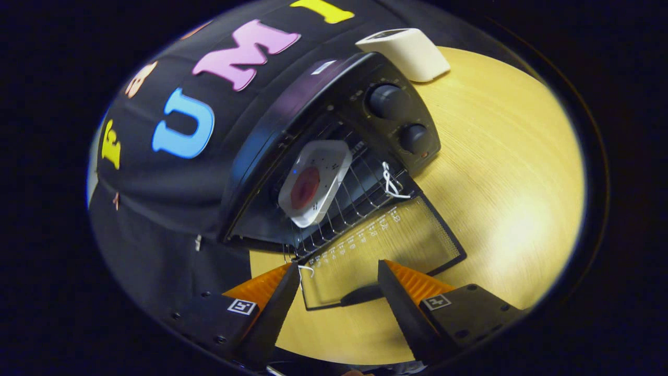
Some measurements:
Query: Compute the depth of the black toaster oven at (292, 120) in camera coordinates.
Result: 12.1 cm
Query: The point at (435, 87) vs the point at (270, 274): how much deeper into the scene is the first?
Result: 14.5 cm
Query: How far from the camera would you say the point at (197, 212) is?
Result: 74.7 cm
